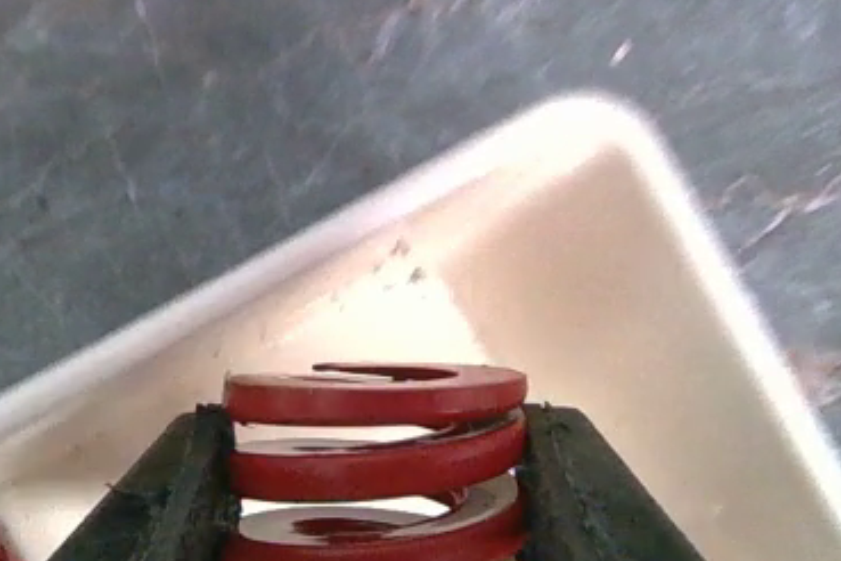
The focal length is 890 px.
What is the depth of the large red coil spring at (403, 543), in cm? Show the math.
Actual size ≈ 2.7 cm
Opposite edges: (226, 543), (523, 543)
Size in pixels = 523 - 226 = 297 px
Depth = focal length · actual size / size in pixels = 890 · 2.7 / 297 = 8.1 cm
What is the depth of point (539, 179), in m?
0.095
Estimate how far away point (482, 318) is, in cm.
14.3
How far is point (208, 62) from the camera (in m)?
0.152
